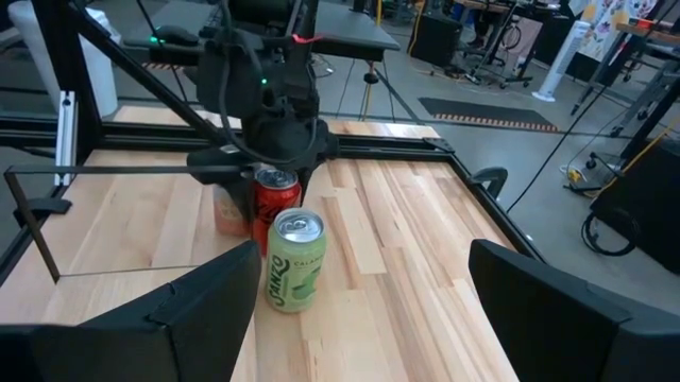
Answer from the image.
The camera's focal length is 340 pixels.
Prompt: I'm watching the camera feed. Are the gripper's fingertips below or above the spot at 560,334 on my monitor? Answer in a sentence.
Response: In the image, the gripper's fingertips are above the spot at 560,334.

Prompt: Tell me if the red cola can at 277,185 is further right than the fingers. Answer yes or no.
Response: No

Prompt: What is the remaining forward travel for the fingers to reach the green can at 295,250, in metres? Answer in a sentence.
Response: The green can at 295,250 is 0.219 metres ahead.

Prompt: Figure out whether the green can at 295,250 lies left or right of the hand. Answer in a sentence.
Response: Pretty sure it's left.

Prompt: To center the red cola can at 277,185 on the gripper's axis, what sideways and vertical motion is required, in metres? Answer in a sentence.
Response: To line the gripper up with the red cola can at 277,185 in its own frame, it should move 0.086 metres left and 0.084 metres down.

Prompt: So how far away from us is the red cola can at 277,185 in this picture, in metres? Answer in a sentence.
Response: The camera is 0.427 metres from the red cola can at 277,185.

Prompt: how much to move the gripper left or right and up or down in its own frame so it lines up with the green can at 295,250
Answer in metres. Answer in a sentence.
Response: The alignment correction needed for the green can at 295,250 in the end effector's frame is 0.055 metres left and 0.126 metres down.

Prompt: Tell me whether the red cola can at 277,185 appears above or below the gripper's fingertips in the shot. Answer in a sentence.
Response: In the shot, the red cola can at 277,185 is above the gripper's fingertips.

